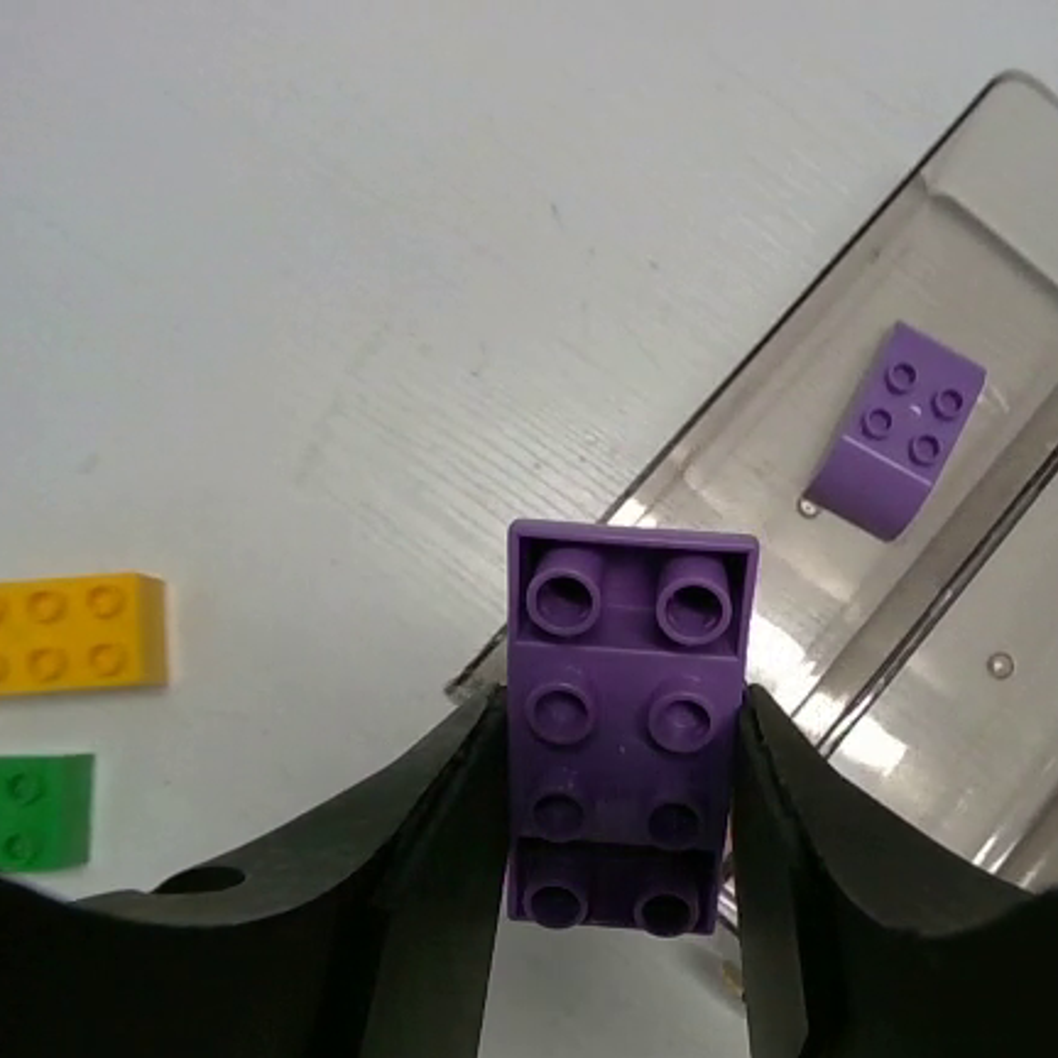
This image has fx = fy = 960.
Reading the scene left to right like a line of text, which comes first, the studs-up brick near (89,630) or the purple lego near (904,417)?
=> the studs-up brick
Looking at a see-through print of this image from the printed side, is the purple lego near (904,417) to the right or left of the studs-up brick near (89,630)?
=> right
If this photo were mirrored left to right, would the green brick near (13,814) end up on the left half?
=> no
